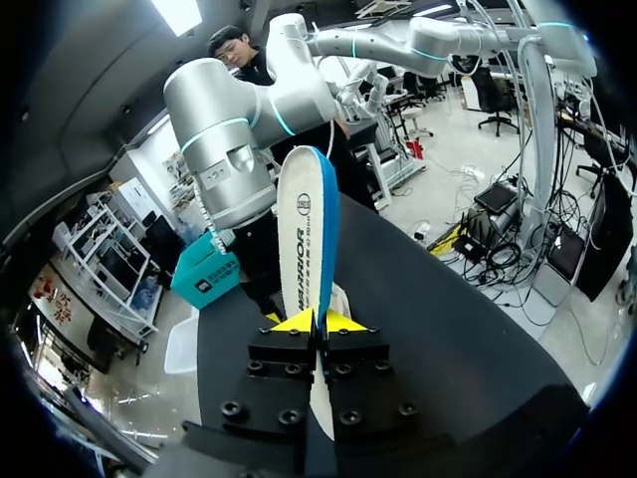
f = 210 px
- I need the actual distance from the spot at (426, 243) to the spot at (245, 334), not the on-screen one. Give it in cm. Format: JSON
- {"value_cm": 128.6}
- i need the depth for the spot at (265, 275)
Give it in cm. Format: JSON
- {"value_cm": 27.4}
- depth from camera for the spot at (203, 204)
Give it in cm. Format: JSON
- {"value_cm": 23.6}
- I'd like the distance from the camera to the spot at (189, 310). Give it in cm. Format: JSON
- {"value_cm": 211.9}
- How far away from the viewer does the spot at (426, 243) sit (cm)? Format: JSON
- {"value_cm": 134.2}
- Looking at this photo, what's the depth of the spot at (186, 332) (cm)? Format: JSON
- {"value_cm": 87.2}
